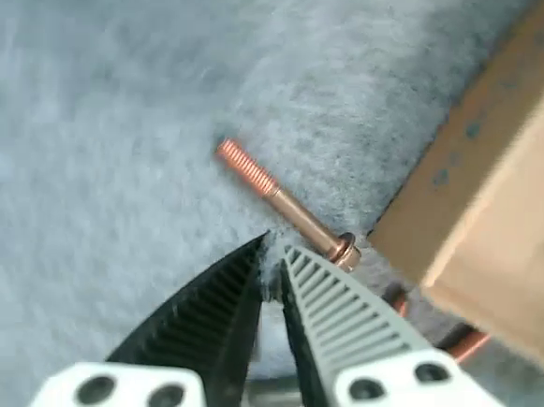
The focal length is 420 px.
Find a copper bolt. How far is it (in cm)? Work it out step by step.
Position in the image: (281, 202)
Edges: (217, 149), (358, 261)
Span in pixels = sqrt((358 - 217)^2 + (261 - 149)^2) = 180 px
Real span: about 7.6 cm
Distance = focal length * real span / span in pixels = 420 * 7.6 / 180 = 17.7 cm
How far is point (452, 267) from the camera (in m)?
0.20
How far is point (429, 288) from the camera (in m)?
0.14
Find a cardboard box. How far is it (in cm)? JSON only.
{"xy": [506, 174], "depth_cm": 13.7}
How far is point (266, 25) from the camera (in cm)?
16.9
